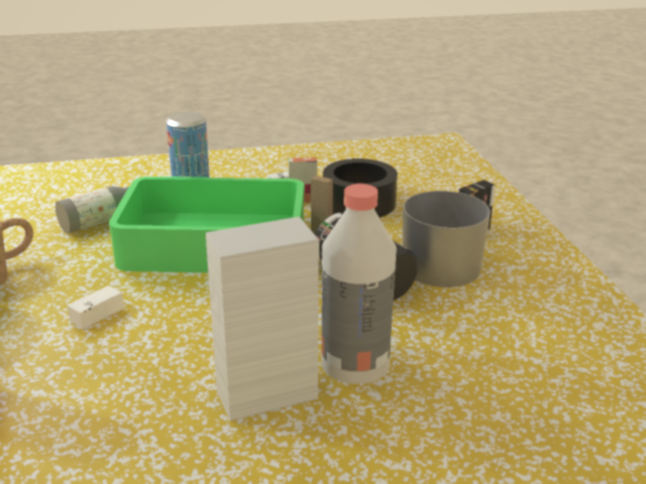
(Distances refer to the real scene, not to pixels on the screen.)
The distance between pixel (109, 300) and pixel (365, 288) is 31 cm.
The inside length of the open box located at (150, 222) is 21 cm.
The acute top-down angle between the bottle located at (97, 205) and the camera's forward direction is 50 degrees.
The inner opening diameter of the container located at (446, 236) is 10 cm.
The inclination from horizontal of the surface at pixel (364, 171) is 90 degrees.
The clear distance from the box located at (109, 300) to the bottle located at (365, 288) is 24 cm.
